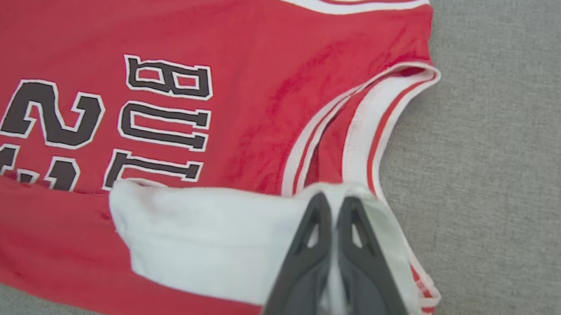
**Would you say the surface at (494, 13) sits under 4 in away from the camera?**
No

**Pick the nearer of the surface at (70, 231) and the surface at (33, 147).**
The surface at (70, 231)

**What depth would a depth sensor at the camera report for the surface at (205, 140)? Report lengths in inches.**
8.6 in

